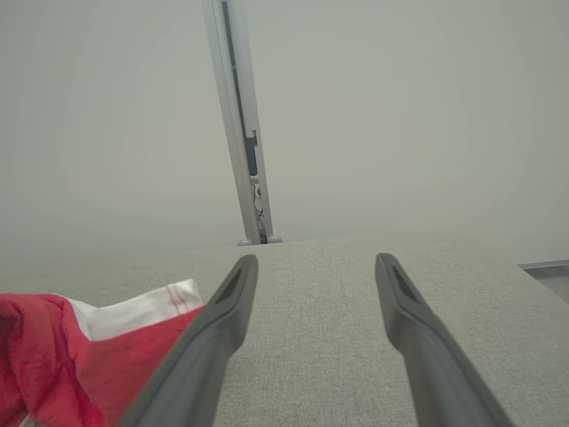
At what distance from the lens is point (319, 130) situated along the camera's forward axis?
2.230 ft

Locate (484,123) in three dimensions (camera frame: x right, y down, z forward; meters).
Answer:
(0.476, -0.217, 0.664)

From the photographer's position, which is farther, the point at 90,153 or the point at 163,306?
the point at 90,153

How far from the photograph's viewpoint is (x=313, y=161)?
27.77 inches

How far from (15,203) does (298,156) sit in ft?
2.171

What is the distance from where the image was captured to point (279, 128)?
680 mm

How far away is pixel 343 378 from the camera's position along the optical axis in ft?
0.701

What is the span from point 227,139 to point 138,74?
208mm

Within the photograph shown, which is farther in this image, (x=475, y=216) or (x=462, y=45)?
(x=475, y=216)

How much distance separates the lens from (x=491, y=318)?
0.259 m

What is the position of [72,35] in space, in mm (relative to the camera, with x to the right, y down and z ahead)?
(-405, -341, 606)

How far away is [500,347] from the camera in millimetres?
226

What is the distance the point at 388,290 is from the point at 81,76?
760 millimetres

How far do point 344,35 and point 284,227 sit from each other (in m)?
0.448

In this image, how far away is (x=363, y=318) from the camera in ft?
0.897

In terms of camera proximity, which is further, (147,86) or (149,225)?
(149,225)

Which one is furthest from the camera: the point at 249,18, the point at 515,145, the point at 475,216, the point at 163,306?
the point at 475,216

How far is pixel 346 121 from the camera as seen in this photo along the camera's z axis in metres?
0.671

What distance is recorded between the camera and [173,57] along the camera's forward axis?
62.6cm

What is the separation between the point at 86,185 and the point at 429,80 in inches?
31.74

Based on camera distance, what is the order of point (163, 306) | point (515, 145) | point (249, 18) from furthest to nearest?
point (515, 145) → point (249, 18) → point (163, 306)

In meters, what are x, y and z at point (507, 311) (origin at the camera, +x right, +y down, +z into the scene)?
(0.226, 0.099, 0.266)

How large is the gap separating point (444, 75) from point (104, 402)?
0.776 meters
